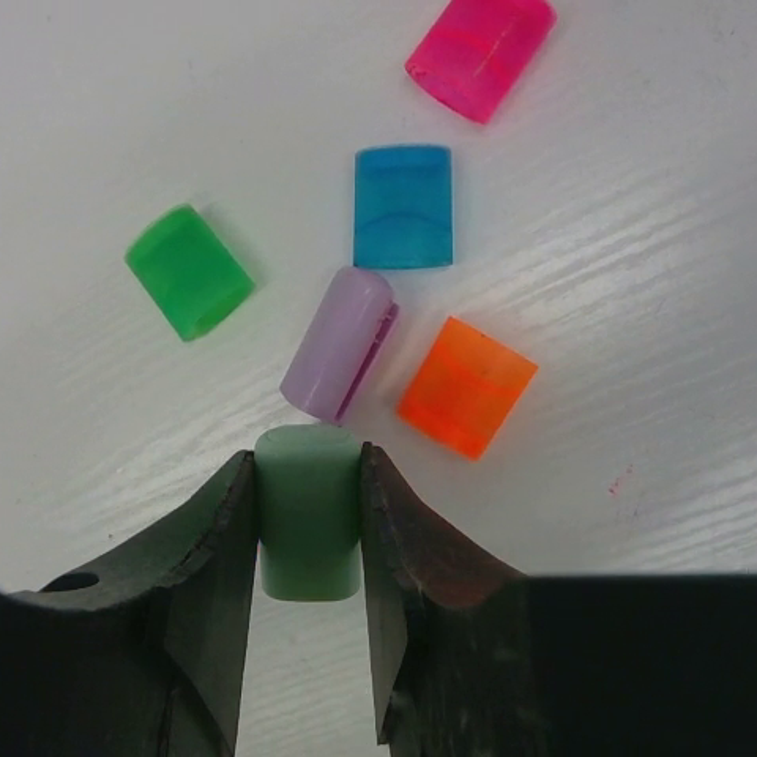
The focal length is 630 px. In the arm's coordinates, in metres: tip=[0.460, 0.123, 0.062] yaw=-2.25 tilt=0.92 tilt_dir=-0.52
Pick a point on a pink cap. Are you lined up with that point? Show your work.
Pink cap: pixel (481, 43)
Where the gripper would land if lowered vertically: (310, 463)
Offset right in the picture ≈ 0.042 m
Offset up in the picture ≈ 0.105 m
Picture right, in the arm's axes = (cos(yaw), sin(yaw)) = (cos(-2.25), sin(-2.25)) = (-0.628, -0.778)
Picture up, in the arm's axes = (-sin(yaw), cos(yaw)) = (0.778, -0.628)
Move = offset right · picture right + offset up · picture up = 0.042 · (-0.628, -0.778) + 0.105 · (0.778, -0.628) = (0.055, -0.099) m
New position = tip + move = (0.460, 0.123) + (0.055, -0.099) = (0.515, 0.024) m
Length of the move = √(0.055² + (-0.099)²) = 0.113 m
Lined up (within 0.02 m)? 0.113 ≥ 0.02, so no
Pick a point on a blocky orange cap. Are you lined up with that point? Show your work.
Blocky orange cap: pixel (467, 385)
Where the gripper would land if lowered vertically: (310, 463)
Offset right in the picture ≈ 0.037 m
Offset up in the picture ≈ 0.018 m
Picture right, in the arm's axes = (cos(yaw), sin(yaw)) = (cos(-2.25), sin(-2.25)) = (-0.628, -0.778)
Picture up, in the arm's axes = (-sin(yaw), cos(yaw)) = (0.778, -0.628)
Move = offset right · picture right + offset up · picture up = 0.037 · (-0.628, -0.778) + 0.018 · (0.778, -0.628) = (-0.009, -0.040) m
New position = tip + move = (0.460, 0.123) + (-0.009, -0.040) = (0.451, 0.083) m
Length of the move = √((-0.009)² + (-0.040)²) = 0.041 m
Lined up (within 0.02 m)? 0.041 ≥ 0.02, so no
